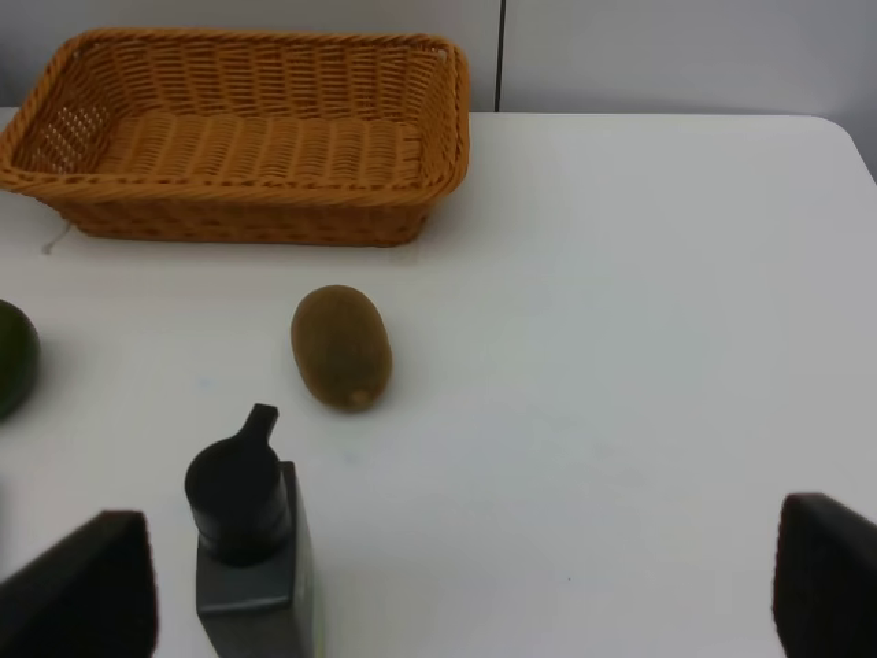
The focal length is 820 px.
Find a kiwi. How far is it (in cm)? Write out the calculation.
Location: (343, 352)
Endpoints: (297, 363), (386, 333)
Apparent size = sqrt((386 - 297)^2 + (363 - 333)^2) = 94 px
True size ≈ 5.2 cm
Distance from the camera = focal length * true size / apparent size = 820 * 5.2 / 94 = 45.4 cm
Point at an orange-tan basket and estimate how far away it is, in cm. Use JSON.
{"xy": [208, 136], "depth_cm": 65.2}
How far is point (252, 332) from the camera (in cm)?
50.9
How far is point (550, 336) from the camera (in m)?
0.506
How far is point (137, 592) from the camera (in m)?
0.114
